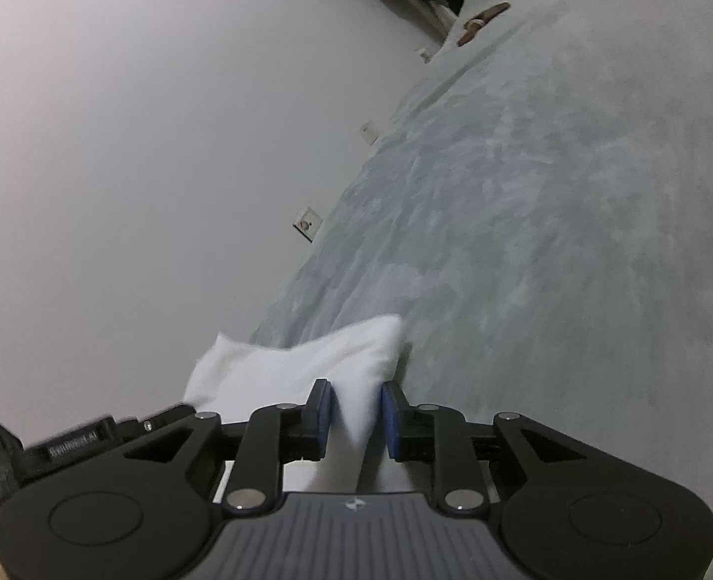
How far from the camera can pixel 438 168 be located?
0.981 feet

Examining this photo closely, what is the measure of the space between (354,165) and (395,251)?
45.52 inches

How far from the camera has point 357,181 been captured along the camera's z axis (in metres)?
0.428

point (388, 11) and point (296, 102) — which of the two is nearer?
point (296, 102)

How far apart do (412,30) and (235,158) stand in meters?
1.549

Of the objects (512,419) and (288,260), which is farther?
(288,260)

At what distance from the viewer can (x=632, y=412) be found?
0.297 ft

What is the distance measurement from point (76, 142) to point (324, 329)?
98.6 centimetres

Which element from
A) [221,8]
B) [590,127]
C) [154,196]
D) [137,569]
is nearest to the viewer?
[137,569]

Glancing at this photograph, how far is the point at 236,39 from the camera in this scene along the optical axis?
110.4cm

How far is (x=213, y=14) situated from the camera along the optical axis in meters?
1.047

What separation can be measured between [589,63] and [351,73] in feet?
4.709

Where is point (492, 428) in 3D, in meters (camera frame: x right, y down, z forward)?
(0.035, 0.036, 0.087)

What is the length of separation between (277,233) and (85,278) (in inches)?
22.80

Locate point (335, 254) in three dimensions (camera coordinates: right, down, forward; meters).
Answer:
(-0.019, -0.032, 0.340)

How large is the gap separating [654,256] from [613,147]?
0.087 metres

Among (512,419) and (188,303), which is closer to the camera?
(512,419)

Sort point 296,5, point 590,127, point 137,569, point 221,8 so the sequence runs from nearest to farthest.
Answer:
point 137,569 → point 590,127 → point 221,8 → point 296,5

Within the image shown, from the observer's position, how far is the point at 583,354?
0.386 ft

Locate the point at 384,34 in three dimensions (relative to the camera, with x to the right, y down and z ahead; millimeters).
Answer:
(151, -1365, 1645)

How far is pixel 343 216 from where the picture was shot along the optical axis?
387mm

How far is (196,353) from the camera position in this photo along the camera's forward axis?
0.910m

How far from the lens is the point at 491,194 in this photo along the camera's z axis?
0.734 ft
